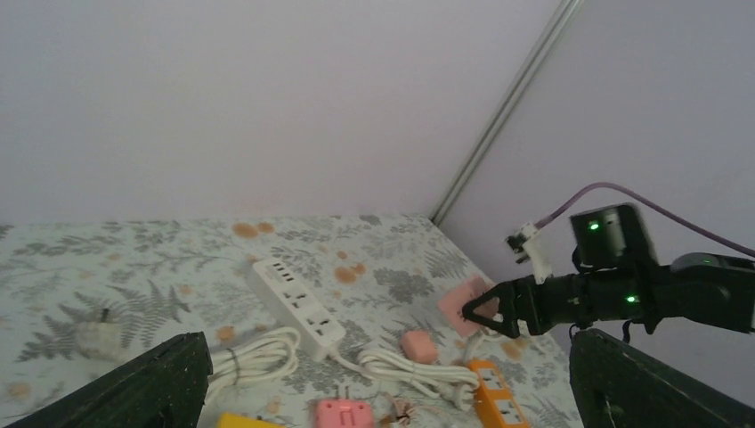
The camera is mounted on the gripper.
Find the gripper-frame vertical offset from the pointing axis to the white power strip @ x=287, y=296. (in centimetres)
down 24.8
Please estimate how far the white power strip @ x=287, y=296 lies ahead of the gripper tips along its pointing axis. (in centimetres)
34.7
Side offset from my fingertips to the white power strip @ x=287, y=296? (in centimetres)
left 13.0
